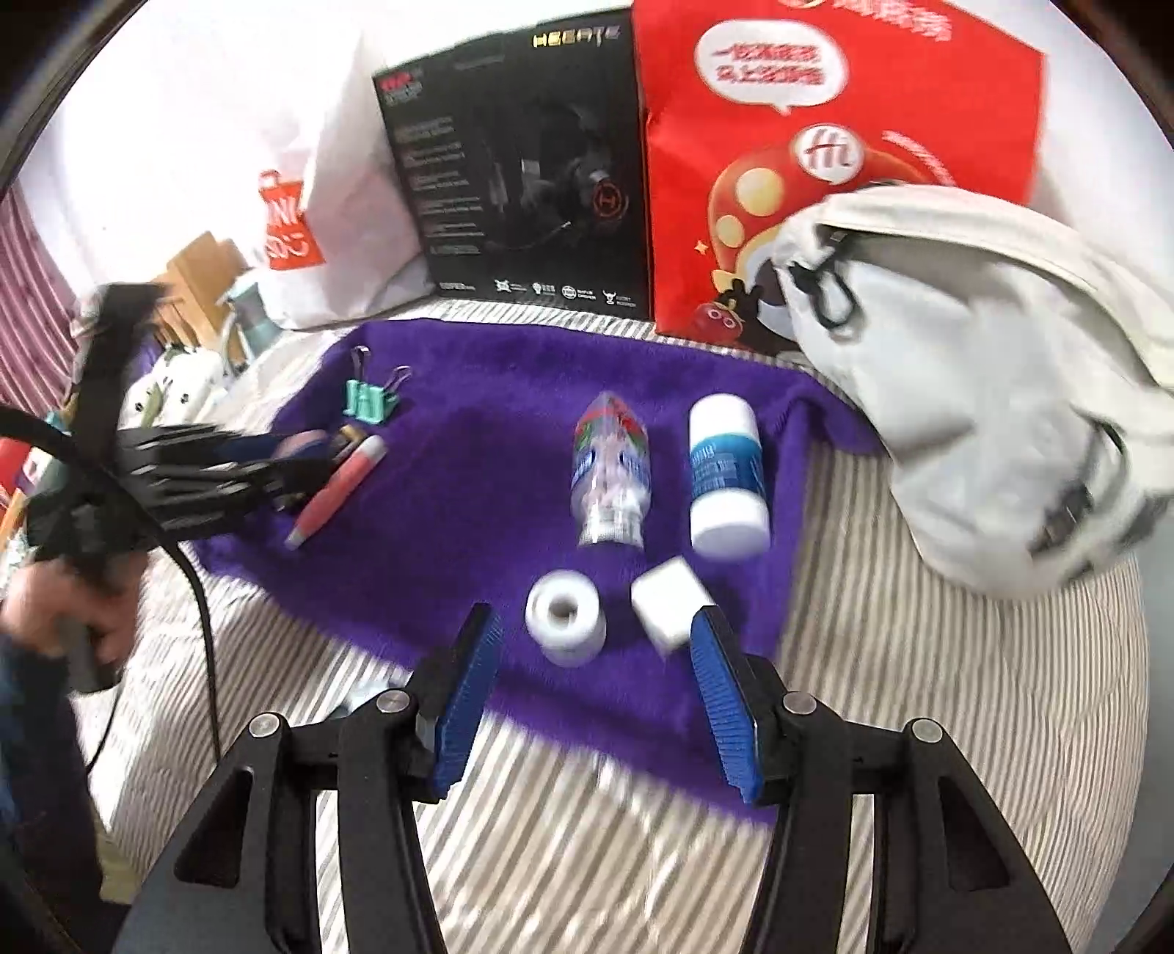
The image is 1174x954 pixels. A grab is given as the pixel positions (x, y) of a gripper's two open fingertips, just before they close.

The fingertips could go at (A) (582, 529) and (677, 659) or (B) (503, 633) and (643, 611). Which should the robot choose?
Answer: B

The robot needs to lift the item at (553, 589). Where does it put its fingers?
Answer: [[519, 655], [624, 600]]

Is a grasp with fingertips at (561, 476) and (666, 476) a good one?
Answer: Yes

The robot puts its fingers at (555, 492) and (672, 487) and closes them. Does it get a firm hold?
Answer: Yes

